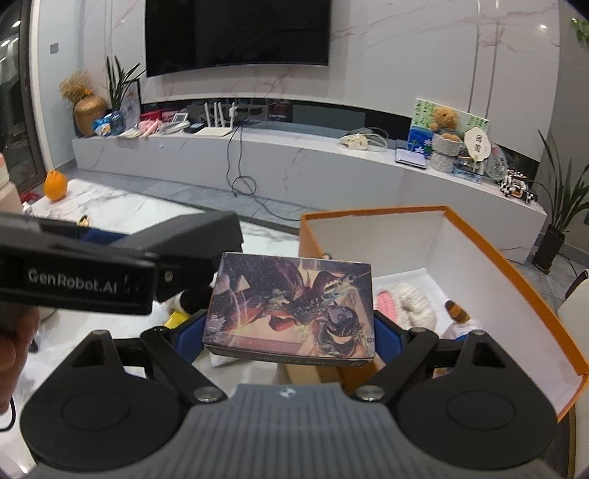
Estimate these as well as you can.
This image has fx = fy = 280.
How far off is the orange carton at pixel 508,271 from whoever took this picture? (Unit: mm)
238

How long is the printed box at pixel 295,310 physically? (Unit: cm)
7.7

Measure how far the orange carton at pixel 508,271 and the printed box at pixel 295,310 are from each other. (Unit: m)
0.268

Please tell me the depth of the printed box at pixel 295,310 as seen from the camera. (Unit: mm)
126

